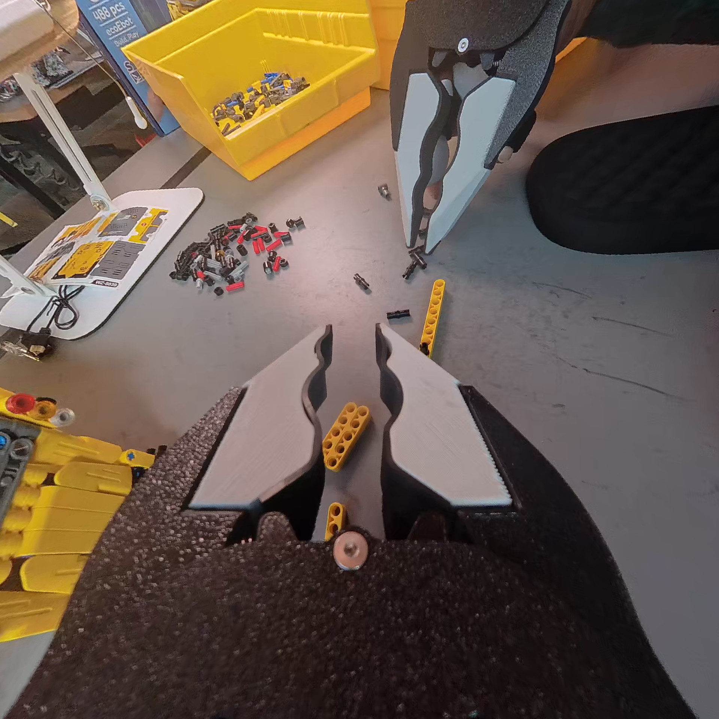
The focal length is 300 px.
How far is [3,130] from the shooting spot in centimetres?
123.2

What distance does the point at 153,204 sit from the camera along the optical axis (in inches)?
14.89

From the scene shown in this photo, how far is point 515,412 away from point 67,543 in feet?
0.695

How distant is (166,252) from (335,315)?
22.7 cm

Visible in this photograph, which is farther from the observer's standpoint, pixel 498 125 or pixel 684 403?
pixel 498 125

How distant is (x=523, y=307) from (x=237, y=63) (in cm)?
60.1

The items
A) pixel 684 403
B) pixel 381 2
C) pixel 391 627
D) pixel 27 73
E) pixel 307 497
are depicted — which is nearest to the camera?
pixel 391 627

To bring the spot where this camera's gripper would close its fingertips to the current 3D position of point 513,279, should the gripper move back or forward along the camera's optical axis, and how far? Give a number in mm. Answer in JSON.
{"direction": "forward", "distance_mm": 53}

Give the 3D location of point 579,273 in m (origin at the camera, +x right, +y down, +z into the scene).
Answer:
(0.143, -0.056, 0.197)

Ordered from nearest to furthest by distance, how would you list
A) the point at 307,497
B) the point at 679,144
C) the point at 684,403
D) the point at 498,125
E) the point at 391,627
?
the point at 391,627 < the point at 307,497 < the point at 684,403 < the point at 498,125 < the point at 679,144

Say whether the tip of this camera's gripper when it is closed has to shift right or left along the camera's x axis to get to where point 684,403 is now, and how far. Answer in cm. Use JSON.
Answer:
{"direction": "right", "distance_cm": 15.9}

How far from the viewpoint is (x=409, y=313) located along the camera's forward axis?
0.207 m

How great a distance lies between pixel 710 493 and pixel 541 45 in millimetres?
225

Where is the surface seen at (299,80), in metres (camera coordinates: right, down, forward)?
(-0.090, -0.419, 0.453)

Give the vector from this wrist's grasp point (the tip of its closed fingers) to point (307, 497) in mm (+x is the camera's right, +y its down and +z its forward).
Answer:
(-13, 48, -79)

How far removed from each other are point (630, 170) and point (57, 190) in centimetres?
311.3

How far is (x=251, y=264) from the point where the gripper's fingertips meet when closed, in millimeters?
180

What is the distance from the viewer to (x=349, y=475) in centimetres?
16.7

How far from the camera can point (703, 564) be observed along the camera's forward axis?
11.9cm

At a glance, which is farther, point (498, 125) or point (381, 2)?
point (381, 2)

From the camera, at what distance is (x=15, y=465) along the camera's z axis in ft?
0.376

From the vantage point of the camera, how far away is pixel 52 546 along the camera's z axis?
0.385 ft

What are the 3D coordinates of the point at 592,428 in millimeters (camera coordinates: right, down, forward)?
(117, 35, 151)

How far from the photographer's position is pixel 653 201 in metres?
0.187

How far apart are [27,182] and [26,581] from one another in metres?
2.051

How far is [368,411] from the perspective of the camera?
0.572 feet

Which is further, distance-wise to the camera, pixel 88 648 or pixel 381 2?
pixel 381 2
